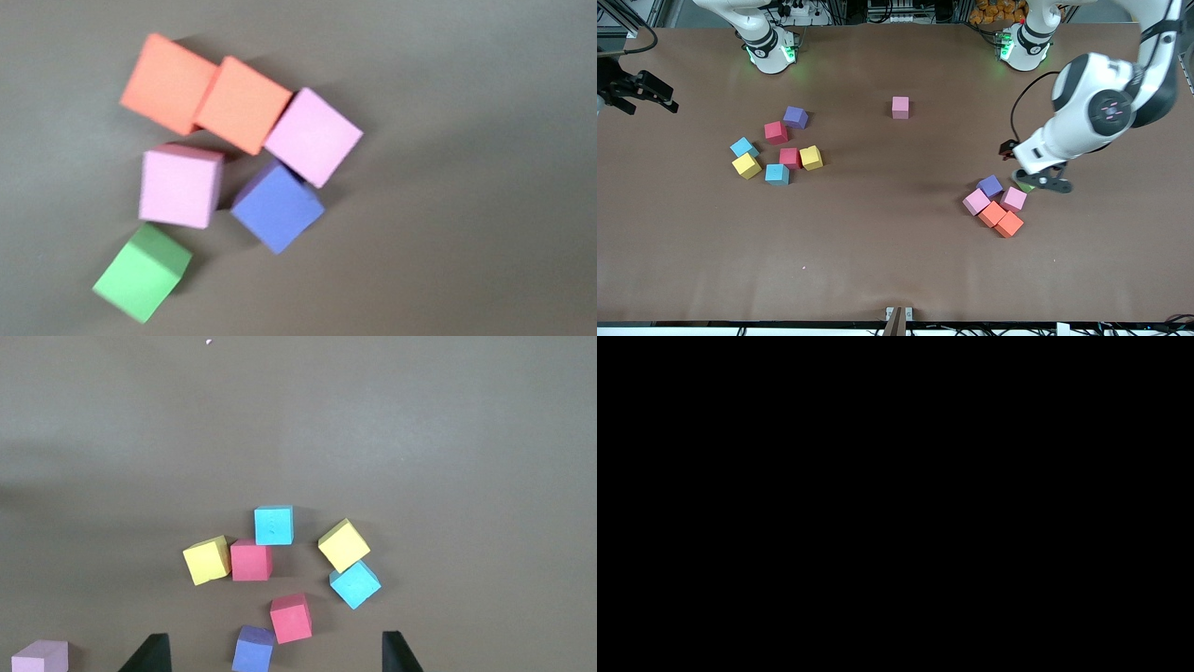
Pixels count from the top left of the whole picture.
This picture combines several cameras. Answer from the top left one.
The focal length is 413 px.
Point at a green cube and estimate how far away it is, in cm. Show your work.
Position in the image: (142, 274)
Endpoints: (118, 308), (170, 238)
Span in the image = sqrt((170 - 118)^2 + (308 - 238)^2) = 87 px
Physical span: about 8.4 cm
Depth = focal length * physical span / span in the image = 413 * 8.4 / 87 = 39.9 cm
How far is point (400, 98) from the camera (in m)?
0.402
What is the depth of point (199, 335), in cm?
46.7
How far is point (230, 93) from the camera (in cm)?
33.8
